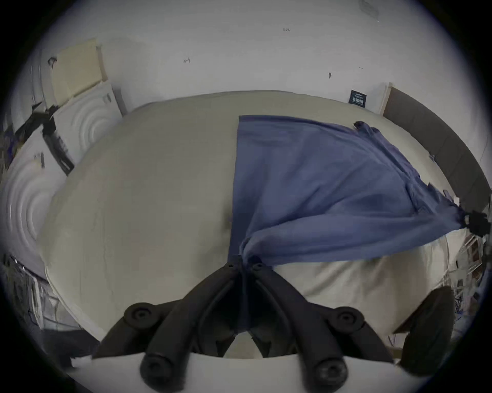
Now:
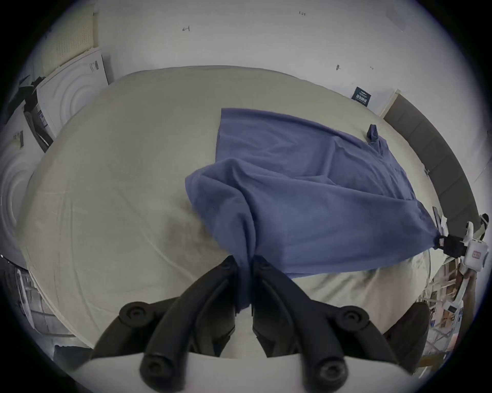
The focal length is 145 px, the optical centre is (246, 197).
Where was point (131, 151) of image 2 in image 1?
[159, 169]
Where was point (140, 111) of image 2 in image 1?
[160, 137]
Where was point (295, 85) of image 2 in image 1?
[293, 100]
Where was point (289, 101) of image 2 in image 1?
[289, 116]
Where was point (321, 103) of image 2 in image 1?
[318, 113]
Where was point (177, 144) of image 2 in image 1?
[199, 161]
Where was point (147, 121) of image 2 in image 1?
[169, 145]
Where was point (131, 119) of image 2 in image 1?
[154, 144]
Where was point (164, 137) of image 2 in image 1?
[187, 156]
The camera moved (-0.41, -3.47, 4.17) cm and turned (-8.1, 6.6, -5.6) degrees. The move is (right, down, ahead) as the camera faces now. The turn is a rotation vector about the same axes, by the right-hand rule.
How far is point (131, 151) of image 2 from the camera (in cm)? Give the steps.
Match in image 1: (159, 169)
Lens distortion: too large to triangulate
Depth by eye: about 20.0 cm
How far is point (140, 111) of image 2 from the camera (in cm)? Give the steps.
Match in image 1: (160, 137)
Lens distortion: too large to triangulate
Depth by eye: about 26.7 cm
